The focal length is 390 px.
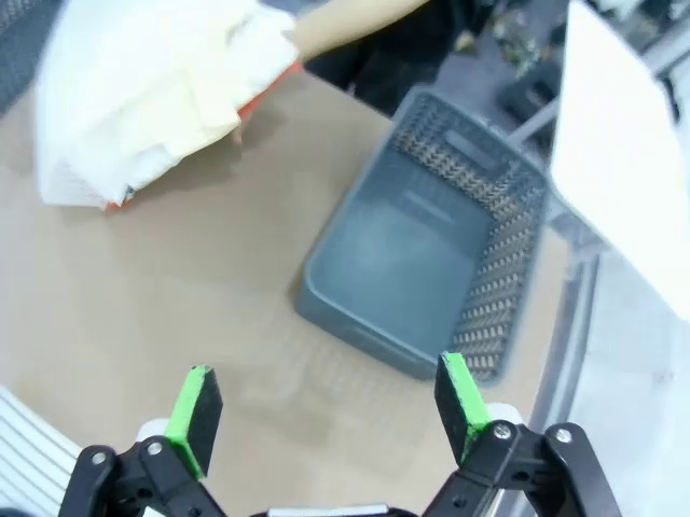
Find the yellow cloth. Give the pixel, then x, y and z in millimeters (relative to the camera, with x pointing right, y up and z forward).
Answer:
(193, 77), at (-138, 175, 309)

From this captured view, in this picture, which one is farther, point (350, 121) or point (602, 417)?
point (602, 417)

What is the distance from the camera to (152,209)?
0.427 meters

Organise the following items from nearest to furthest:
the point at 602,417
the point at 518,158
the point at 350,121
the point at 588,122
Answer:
1. the point at 518,158
2. the point at 350,121
3. the point at 588,122
4. the point at 602,417

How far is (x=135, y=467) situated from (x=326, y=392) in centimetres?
36.1

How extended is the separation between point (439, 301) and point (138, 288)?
1.216ft

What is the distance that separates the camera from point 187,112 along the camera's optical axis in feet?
1.056

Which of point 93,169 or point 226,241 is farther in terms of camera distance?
point 226,241

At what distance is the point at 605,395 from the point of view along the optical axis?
136.1 centimetres

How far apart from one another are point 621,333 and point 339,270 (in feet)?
5.332

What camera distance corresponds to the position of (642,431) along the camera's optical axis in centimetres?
108.5

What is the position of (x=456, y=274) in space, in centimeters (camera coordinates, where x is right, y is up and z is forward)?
(15.2, -0.7, 52.4)

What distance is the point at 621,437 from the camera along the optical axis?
1.159 m

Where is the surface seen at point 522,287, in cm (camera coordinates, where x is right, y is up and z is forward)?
(19.7, -2.0, 40.7)

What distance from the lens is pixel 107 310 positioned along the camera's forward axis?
1.252ft

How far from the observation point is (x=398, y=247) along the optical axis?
507 mm

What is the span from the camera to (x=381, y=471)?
16.57 inches

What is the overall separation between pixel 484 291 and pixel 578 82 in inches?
30.33
